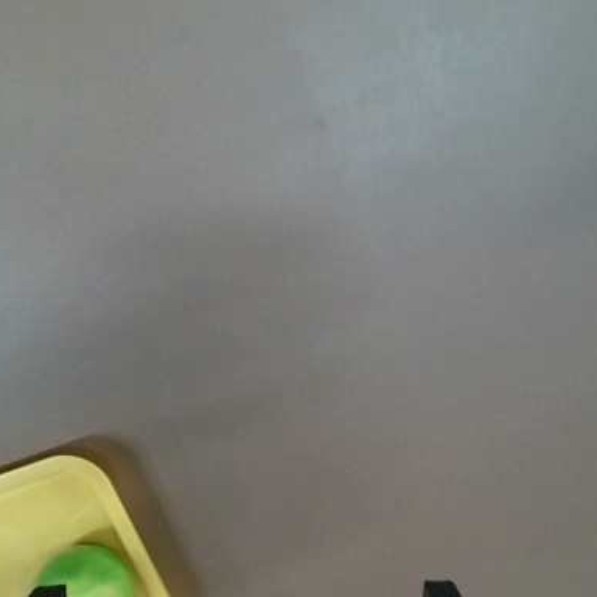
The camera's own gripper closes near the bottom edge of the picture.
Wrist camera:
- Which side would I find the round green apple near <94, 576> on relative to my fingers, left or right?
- left
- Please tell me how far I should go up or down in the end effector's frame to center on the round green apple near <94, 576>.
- down by 13.8 centimetres
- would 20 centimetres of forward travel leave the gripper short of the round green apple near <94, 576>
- yes
